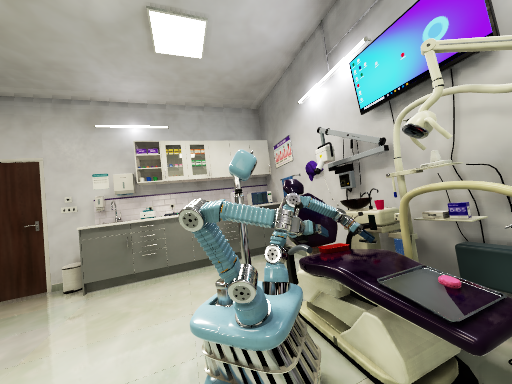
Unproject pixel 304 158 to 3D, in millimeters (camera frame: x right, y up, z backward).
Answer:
(726, 501, -3014)

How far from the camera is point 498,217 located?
1218 mm

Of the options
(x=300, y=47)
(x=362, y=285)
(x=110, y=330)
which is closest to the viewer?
(x=362, y=285)

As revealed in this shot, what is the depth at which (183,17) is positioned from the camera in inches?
84.24

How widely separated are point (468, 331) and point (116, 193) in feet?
13.299

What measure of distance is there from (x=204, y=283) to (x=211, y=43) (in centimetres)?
306.4

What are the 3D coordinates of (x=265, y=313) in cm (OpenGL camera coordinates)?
(3.9, -49.4, -81.8)

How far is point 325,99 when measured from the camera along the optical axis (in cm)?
248.8

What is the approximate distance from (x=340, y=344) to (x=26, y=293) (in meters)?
4.256

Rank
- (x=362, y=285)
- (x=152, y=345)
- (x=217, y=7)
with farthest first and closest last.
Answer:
(x=217, y=7)
(x=152, y=345)
(x=362, y=285)

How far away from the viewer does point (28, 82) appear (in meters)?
2.838

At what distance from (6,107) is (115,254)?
2.812 meters

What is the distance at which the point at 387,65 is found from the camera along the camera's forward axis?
162.1cm

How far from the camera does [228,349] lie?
34.18 inches

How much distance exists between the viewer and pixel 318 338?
133.4 cm

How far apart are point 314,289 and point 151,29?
306.3 cm

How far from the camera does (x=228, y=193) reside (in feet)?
13.397

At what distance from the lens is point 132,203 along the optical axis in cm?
349.0

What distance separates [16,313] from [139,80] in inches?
132.97

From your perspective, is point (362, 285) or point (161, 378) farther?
point (161, 378)

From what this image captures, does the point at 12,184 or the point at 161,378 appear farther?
the point at 12,184

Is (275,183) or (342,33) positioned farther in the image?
(275,183)

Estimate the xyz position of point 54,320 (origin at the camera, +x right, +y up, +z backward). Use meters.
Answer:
(-2.070, -1.320, -2.070)
